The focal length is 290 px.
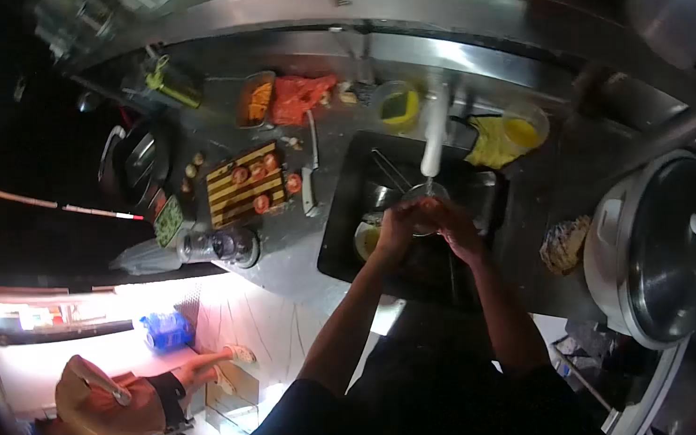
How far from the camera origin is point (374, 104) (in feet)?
2.426

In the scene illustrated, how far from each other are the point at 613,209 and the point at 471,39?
46.2 cm

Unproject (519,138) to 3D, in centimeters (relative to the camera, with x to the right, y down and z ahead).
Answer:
(42.7, -19.6, 61.6)

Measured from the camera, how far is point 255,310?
1895 millimetres

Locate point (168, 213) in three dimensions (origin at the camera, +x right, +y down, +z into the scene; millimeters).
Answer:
(-667, 3, 921)

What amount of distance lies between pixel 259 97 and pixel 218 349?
1.989 meters

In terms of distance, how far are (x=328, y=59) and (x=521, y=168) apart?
62.3 centimetres

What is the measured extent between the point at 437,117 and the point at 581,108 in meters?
0.402

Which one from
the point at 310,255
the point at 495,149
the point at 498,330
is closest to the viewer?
the point at 498,330

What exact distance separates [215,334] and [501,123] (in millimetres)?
2351

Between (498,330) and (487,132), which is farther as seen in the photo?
(487,132)

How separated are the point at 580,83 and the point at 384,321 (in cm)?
75.7

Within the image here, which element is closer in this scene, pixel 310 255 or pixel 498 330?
pixel 498 330

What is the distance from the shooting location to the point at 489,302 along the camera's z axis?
457mm

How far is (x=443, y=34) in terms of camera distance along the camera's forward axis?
497mm

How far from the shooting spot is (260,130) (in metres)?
0.889

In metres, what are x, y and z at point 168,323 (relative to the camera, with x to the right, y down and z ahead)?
(-1.504, 0.888, 1.927)

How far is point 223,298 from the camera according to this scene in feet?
6.696

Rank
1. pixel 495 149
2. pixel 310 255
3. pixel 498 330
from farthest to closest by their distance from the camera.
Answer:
pixel 310 255 → pixel 495 149 → pixel 498 330

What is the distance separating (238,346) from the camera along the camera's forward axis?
1884mm

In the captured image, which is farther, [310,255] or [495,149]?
[310,255]

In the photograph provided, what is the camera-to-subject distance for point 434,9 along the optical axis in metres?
0.488

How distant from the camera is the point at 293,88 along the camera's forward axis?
805mm
